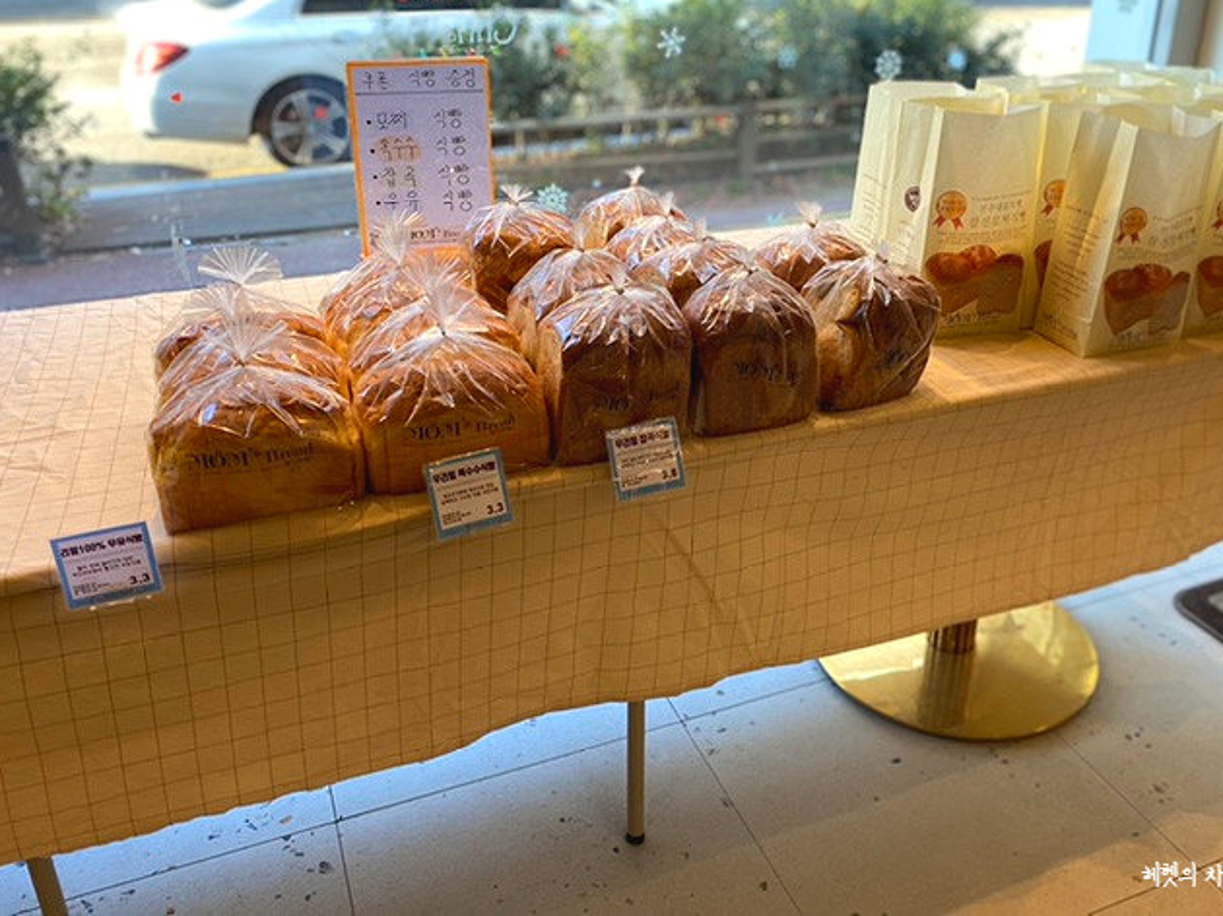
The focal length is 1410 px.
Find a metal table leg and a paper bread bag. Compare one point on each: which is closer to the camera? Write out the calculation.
Metal table leg: pixel (977, 676), depth ≈ 204.7 cm
Paper bread bag: pixel (1128, 228), depth ≈ 159.1 cm
Comparison: 159.1 < 204.7
Closer: paper bread bag
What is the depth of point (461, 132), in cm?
173.9
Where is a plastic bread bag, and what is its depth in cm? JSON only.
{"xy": [253, 447], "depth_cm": 128.5}
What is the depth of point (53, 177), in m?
2.92
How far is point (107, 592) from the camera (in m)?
1.26
